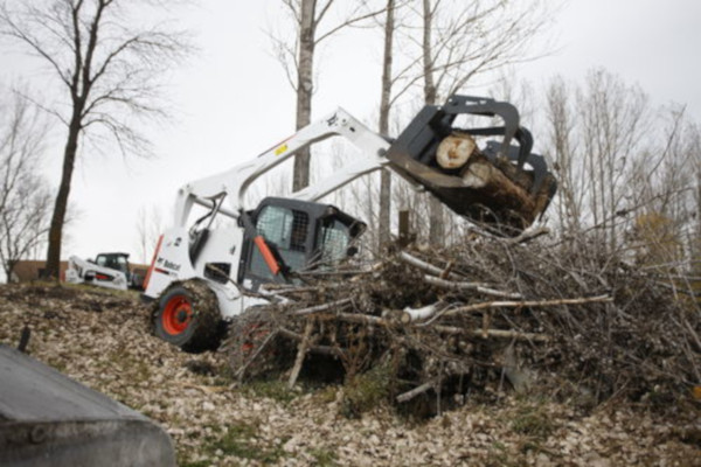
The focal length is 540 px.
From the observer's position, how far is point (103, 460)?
193 cm

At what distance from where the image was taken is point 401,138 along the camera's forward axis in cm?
663

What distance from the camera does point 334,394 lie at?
595cm

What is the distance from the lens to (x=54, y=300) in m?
10.2

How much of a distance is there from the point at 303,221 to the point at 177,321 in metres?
2.54

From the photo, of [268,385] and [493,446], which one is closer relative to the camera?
[493,446]

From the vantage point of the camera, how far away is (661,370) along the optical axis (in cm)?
461

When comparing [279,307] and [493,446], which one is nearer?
[493,446]

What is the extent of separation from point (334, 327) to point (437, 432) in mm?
1926

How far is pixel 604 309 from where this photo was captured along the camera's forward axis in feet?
16.8

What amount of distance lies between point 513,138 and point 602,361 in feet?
9.13

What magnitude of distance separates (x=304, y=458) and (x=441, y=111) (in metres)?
4.13

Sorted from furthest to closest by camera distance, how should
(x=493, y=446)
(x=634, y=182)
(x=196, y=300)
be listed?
(x=196, y=300), (x=634, y=182), (x=493, y=446)

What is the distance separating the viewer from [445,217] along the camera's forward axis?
15.2 meters

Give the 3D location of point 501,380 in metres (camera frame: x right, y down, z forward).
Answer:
(1.45, 1.40, 5.16)

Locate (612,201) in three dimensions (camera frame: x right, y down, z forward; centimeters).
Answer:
(331, -41, 680)

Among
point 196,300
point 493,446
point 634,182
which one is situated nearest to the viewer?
point 493,446

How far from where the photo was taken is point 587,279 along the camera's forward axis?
5395 mm

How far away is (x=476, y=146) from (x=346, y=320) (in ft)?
8.18

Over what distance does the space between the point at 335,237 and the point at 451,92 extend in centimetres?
754

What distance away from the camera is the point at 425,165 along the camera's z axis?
6523 millimetres

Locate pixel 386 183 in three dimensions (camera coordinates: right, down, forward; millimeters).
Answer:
(895, -1246, 13531)

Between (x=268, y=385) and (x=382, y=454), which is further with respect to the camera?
(x=268, y=385)
